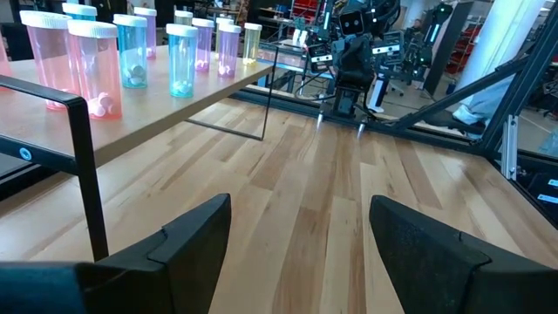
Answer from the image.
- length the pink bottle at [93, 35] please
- 6.0 centimeters
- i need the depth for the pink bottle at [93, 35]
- 16.8 centimeters
